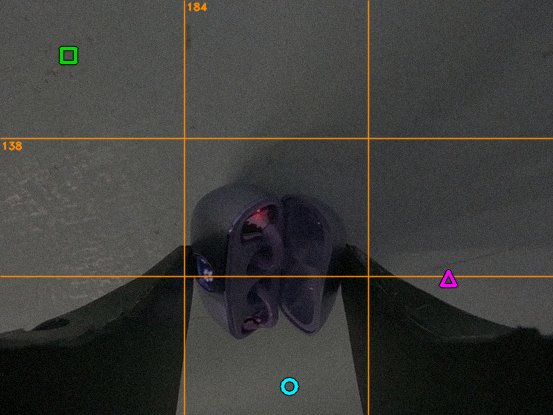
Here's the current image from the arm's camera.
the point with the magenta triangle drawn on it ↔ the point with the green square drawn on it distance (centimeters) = 16.7
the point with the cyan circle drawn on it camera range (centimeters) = 20.9
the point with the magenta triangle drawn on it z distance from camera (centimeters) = 15.2
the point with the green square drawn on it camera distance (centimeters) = 12.9
